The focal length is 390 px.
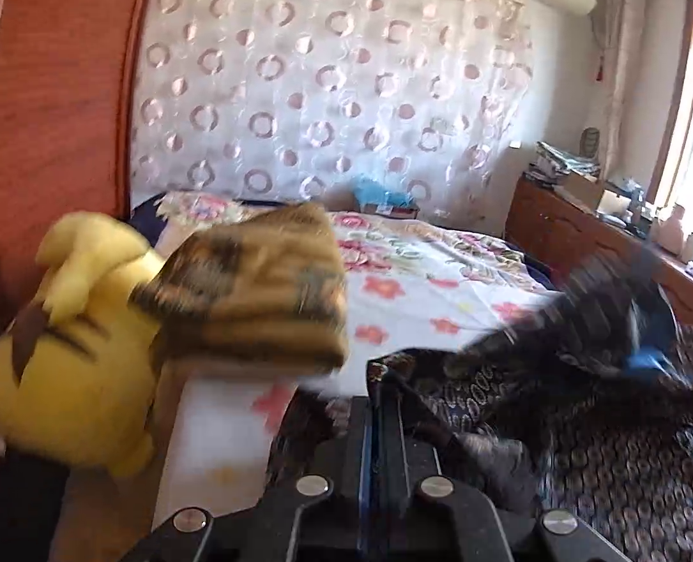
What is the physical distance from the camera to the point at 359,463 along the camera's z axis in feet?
0.269

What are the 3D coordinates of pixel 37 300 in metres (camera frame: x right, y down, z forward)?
(-0.364, 0.013, 0.356)

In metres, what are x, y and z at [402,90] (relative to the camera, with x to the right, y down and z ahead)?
(0.277, -1.020, 1.906)

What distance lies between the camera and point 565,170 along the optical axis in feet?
5.986

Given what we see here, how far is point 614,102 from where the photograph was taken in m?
1.690

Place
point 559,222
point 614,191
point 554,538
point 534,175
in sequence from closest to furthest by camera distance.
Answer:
1. point 554,538
2. point 614,191
3. point 559,222
4. point 534,175

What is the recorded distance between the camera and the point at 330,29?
5.600 ft

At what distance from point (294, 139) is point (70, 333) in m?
1.774

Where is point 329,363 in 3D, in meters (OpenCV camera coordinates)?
(-0.013, 0.062, 0.293)

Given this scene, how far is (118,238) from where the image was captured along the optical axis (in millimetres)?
470

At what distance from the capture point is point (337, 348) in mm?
291

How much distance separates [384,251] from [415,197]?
1.018m

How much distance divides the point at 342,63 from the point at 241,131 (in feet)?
2.050

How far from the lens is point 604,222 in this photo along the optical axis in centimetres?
152.7

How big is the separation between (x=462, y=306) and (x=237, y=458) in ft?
1.082

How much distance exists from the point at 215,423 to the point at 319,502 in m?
0.204

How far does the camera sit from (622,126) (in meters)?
1.743

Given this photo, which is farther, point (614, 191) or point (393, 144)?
point (393, 144)

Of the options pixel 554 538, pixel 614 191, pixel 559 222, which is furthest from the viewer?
pixel 559 222

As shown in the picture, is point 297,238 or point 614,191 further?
point 614,191

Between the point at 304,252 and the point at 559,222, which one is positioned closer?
the point at 304,252

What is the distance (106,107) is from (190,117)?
103.6cm

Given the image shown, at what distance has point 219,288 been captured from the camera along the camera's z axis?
32.3 cm
